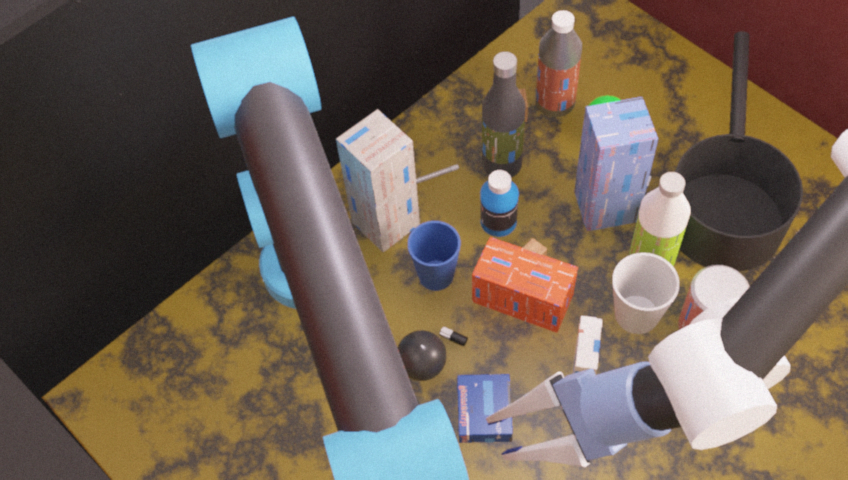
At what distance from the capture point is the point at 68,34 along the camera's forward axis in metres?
1.267

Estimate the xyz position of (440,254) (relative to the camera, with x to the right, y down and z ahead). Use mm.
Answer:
(23, 20, 1494)

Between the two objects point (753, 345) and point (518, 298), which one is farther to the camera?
point (518, 298)

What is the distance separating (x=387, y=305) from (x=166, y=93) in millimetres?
419

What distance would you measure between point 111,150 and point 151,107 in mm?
80

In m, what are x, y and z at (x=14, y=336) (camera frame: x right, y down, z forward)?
(-0.593, 0.140, 1.545)

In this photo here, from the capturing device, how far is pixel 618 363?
1.417m

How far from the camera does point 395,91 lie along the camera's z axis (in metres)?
1.888

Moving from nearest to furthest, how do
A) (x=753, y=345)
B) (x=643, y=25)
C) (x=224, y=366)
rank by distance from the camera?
(x=753, y=345) → (x=224, y=366) → (x=643, y=25)

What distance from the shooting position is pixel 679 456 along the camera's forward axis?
53.03 inches

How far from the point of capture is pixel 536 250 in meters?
1.481

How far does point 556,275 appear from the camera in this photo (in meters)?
1.401

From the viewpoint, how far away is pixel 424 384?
141.3 centimetres

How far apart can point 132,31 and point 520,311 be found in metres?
0.619

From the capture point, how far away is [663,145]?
1.597m

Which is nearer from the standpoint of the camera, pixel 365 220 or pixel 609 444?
pixel 609 444

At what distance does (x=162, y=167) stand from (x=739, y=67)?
2.764ft
